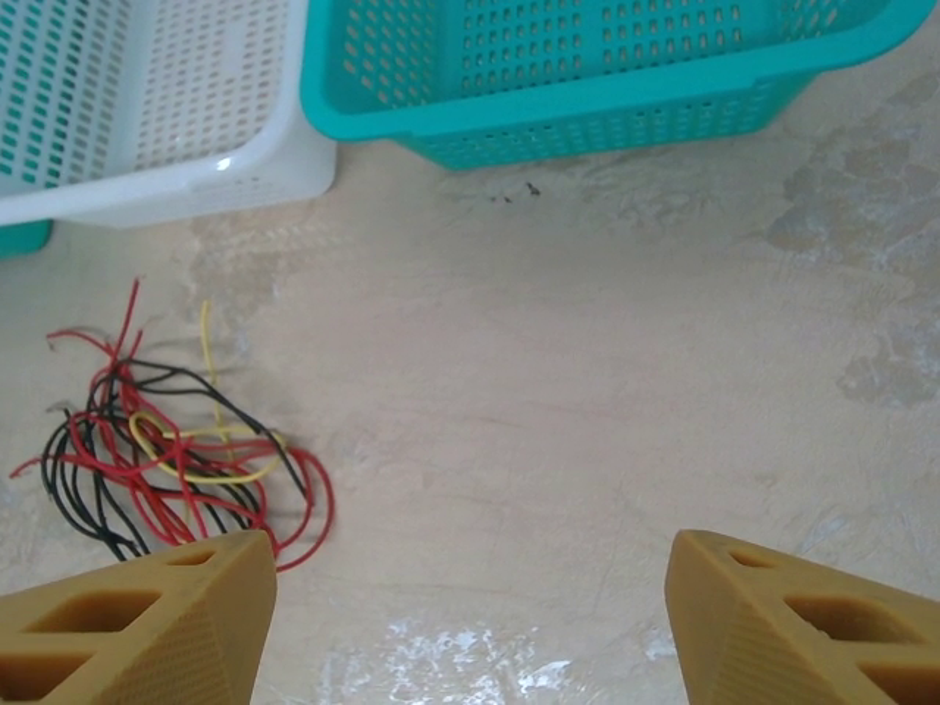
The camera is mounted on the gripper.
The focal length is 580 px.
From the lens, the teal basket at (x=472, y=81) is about 37.2 cm away.
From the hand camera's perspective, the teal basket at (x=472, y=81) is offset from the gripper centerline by 5.9 cm up.
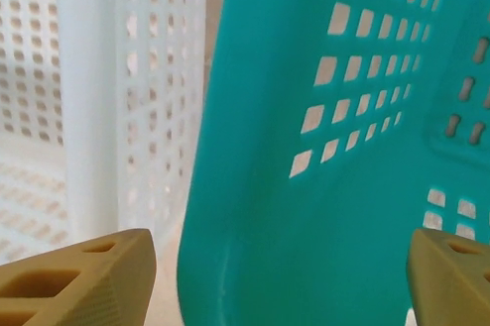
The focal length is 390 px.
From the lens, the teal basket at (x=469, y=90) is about 15.0 cm away.
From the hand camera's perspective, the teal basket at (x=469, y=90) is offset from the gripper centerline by 1.0 cm up.
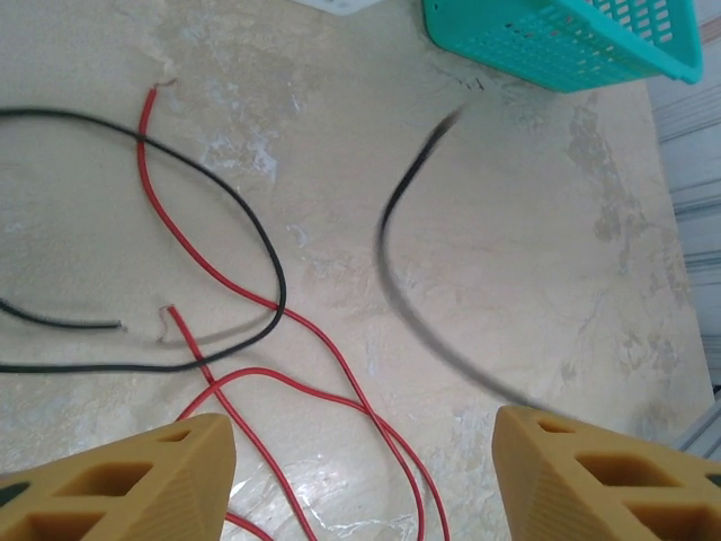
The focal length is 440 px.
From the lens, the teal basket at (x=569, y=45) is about 30.9 cm away.
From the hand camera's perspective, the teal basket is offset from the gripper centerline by 7.8 cm up.
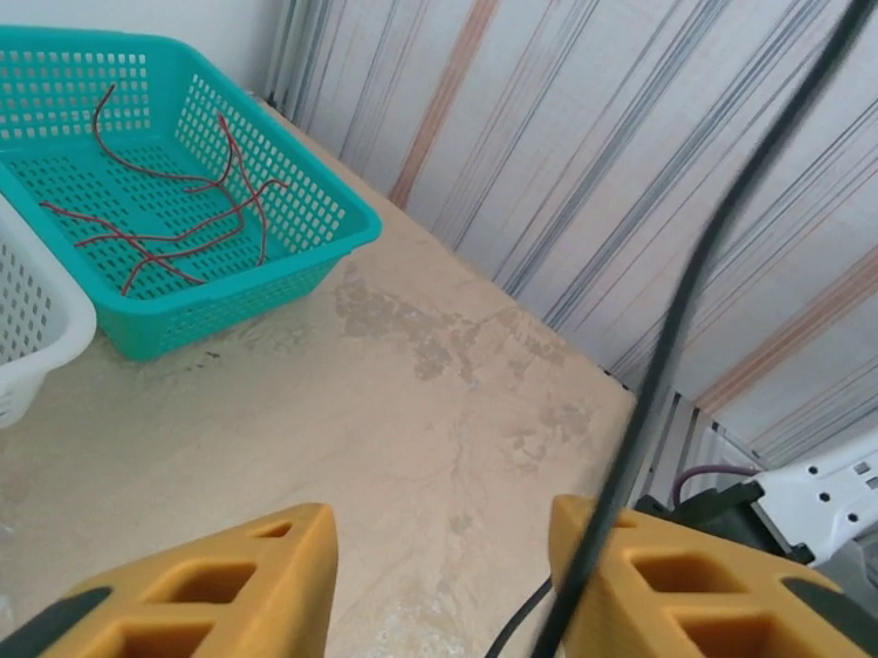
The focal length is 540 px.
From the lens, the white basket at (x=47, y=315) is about 32.8 cm away.
